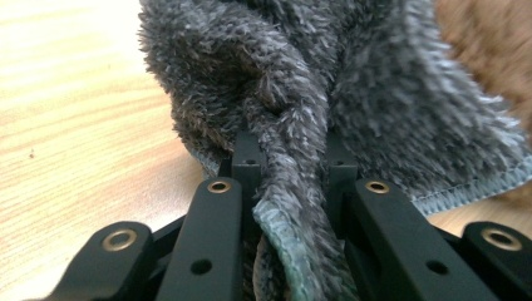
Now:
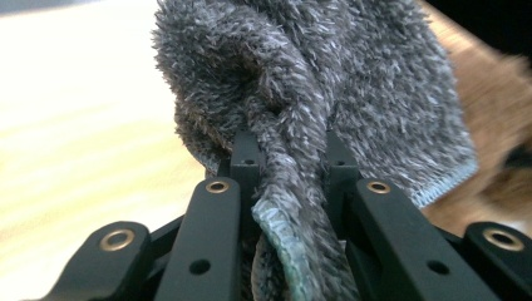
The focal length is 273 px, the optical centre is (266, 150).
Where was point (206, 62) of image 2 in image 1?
moved
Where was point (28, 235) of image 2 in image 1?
[19, 119]
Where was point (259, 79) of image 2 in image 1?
moved
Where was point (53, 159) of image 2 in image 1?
[46, 51]
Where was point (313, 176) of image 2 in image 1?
moved
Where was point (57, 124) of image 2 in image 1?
[49, 18]
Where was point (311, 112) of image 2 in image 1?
moved
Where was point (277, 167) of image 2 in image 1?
moved
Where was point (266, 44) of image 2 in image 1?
moved
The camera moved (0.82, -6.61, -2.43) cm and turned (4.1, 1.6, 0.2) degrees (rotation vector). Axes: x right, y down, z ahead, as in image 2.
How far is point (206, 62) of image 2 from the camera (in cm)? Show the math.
Same point in image 1: it moved, so can't triangulate
Depth by eye ≈ 11.1 cm
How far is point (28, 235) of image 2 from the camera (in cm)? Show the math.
Same point in image 1: (19, 119)
Lens distortion: small
With the camera's turn undone = (19, 119) rotated by (-4.1, -1.6, -0.2) degrees = (6, 139)
Parallax in y = 139 - 235 = -96 px
Pixels from centre = 139 - 150 = -11 px
Depth = (focal length · move down - pixels from centre · move ahead) / parallax = (273 · (-6.61) - (-11) · (-2.43)) / (-96) = (-1804.53 - 26.73) / (-96) = -1831.26 / (-96) = 19.1 cm
